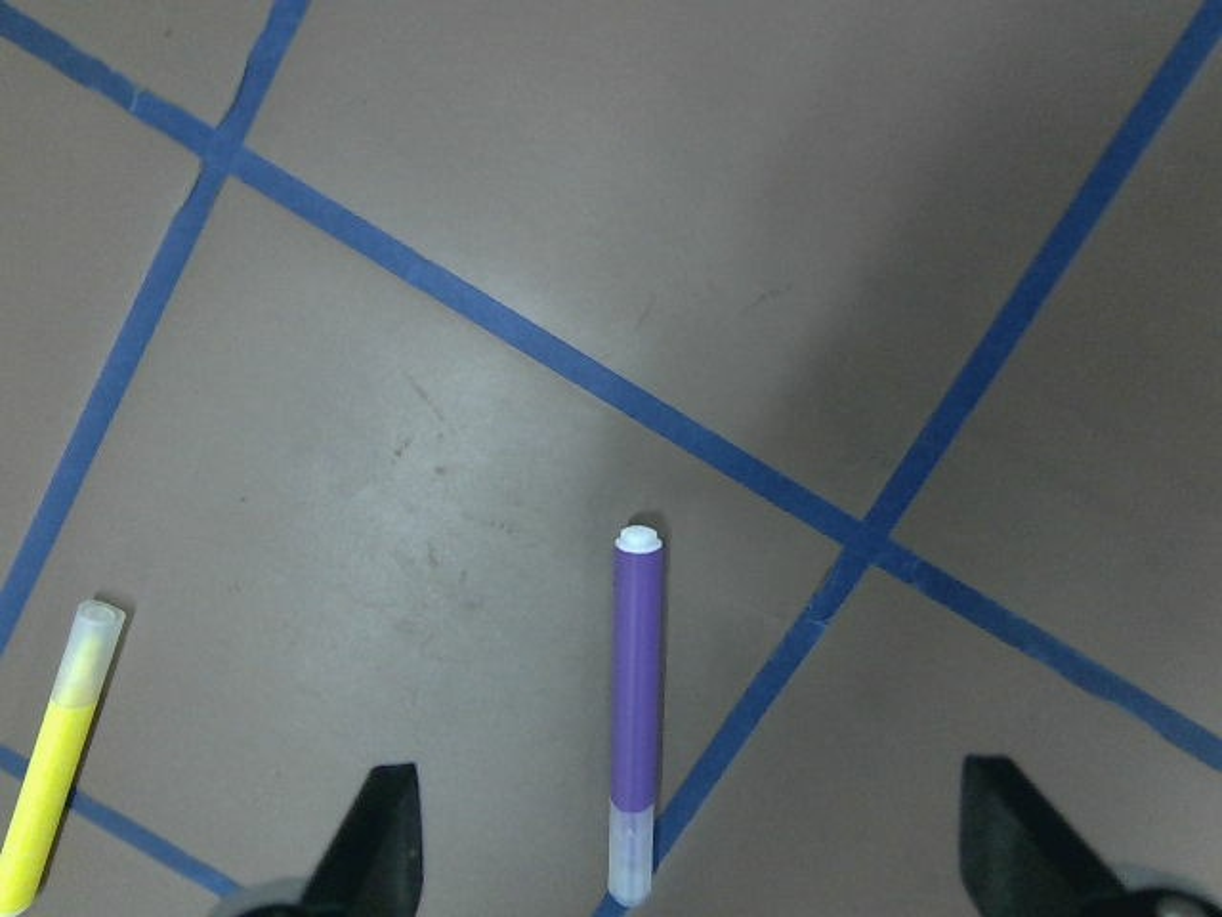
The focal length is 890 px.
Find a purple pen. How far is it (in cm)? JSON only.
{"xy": [634, 715], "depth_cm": 29.9}
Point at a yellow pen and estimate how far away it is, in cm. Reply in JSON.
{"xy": [58, 765], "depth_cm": 31.9}
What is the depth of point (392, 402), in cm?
29.4
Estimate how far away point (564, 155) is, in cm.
27.5
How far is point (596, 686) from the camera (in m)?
0.309
